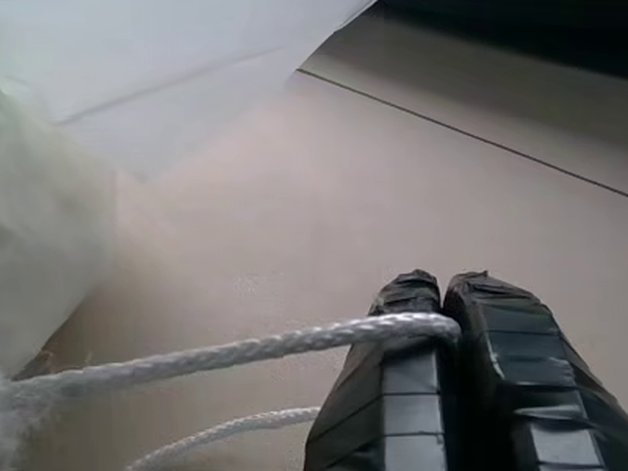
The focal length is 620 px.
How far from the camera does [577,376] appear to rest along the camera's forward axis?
6.3 centimetres

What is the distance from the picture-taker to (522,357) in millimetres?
64

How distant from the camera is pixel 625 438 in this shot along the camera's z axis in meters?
0.058

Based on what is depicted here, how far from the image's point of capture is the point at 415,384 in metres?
0.063

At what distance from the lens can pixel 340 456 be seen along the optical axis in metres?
0.060

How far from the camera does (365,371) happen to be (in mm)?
67
